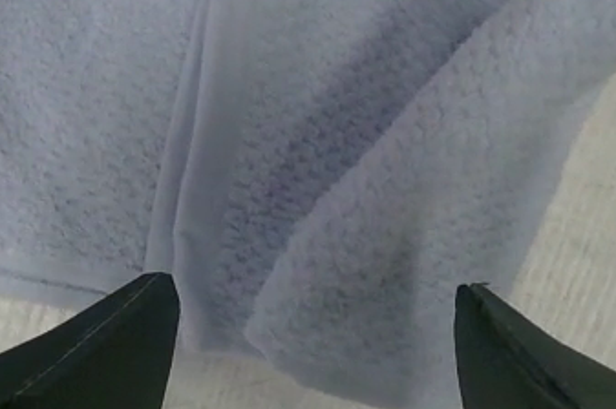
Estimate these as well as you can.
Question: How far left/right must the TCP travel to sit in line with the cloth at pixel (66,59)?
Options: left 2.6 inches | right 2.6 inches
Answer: left 2.6 inches

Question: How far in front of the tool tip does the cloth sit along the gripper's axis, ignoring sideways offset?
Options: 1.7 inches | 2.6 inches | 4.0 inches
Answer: 2.6 inches

